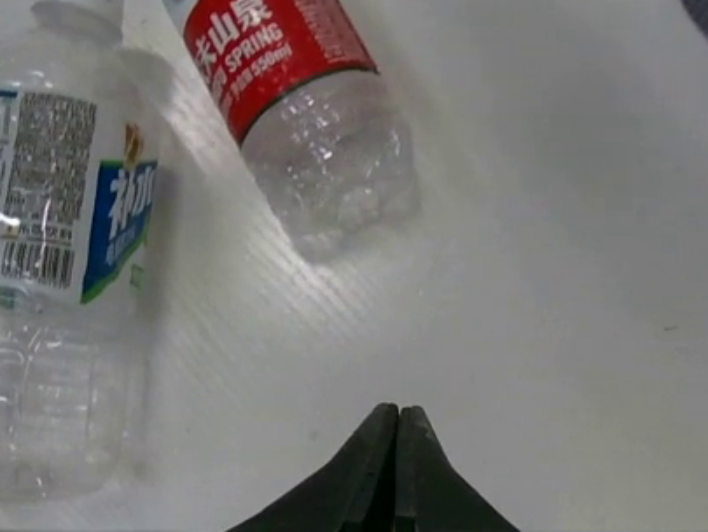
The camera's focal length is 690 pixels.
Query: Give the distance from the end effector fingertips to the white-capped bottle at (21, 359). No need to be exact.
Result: 15 cm
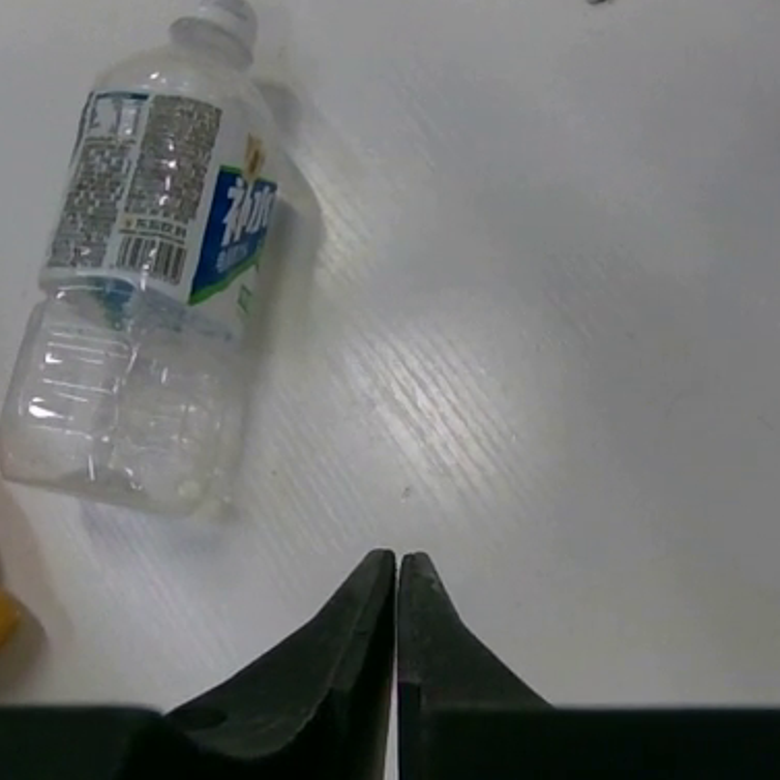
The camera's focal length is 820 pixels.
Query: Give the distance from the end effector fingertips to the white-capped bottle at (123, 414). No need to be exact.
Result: 15 cm
